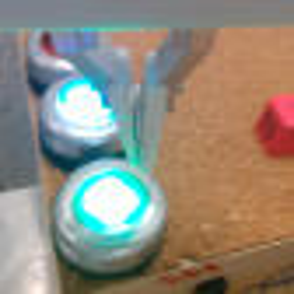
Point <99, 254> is 29 mm above the table.
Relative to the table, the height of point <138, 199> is 36 mm.
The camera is 225 mm above the table.
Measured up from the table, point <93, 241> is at 33 mm.
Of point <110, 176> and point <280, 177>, point <110, 176> is higher.
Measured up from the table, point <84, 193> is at 36 mm.
